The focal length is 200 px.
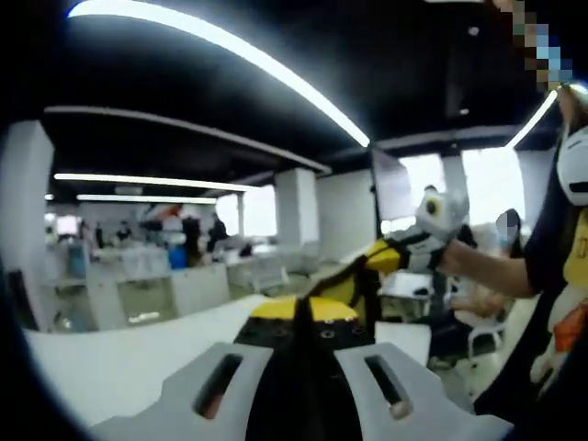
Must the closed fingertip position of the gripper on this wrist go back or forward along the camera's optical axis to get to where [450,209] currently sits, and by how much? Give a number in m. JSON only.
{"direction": "forward", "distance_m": 0.112}

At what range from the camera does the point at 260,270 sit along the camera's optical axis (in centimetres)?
248.2

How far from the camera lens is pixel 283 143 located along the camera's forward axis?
380.5 centimetres

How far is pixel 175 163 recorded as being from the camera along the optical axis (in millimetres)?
3687

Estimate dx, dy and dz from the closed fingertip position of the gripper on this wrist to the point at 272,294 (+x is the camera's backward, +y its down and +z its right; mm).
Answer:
(-2953, 1281, -489)

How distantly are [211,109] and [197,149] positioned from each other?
1.305m

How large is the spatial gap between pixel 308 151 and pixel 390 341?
165.15 inches

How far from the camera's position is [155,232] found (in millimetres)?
4518

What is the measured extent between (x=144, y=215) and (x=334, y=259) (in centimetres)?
564.8

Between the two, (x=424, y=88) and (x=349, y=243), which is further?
(x=349, y=243)

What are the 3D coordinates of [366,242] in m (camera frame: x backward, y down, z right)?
(-4.740, 0.679, 1.633)

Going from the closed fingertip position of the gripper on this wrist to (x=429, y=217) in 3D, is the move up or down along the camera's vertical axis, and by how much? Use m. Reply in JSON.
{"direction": "up", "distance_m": 0.047}

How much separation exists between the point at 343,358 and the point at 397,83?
3015 mm

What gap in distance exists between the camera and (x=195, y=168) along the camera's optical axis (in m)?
4.208

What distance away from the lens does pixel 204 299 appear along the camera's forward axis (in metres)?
2.138

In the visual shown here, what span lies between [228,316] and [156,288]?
3.398 m

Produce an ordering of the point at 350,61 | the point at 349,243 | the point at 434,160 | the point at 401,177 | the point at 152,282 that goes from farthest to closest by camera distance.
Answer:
the point at 349,243 → the point at 434,160 → the point at 152,282 → the point at 350,61 → the point at 401,177

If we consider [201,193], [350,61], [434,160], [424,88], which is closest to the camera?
[350,61]

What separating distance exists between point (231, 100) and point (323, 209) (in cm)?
372.5

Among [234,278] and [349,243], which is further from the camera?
[349,243]

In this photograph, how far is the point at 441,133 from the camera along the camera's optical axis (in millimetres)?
2968

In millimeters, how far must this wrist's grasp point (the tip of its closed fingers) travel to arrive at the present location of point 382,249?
170

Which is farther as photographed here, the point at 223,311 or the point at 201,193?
the point at 201,193

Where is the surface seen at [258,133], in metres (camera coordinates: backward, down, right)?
(-3.281, -1.482, -0.782)

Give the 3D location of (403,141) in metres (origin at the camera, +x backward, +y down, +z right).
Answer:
(-3.410, -1.499, 2.089)

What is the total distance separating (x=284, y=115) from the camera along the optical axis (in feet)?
9.308

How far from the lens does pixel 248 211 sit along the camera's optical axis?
5.838m
